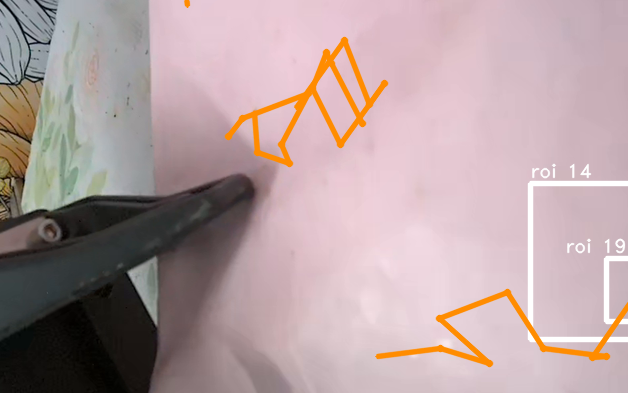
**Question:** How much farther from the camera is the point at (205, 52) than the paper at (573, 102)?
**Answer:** 7.6 centimeters

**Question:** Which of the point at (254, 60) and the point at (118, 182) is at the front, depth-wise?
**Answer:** the point at (254, 60)

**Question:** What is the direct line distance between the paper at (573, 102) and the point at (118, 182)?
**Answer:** 38.4 centimeters

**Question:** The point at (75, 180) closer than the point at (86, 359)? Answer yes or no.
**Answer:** no

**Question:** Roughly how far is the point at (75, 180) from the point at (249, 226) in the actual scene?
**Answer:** 43.1 centimeters

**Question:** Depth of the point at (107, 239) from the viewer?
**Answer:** 10.2 centimeters

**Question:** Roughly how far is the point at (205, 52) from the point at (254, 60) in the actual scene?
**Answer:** 2.2 centimeters

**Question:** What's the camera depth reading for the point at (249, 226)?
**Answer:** 10.3 centimeters

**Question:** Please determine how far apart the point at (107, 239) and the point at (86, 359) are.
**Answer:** 5.9 centimeters

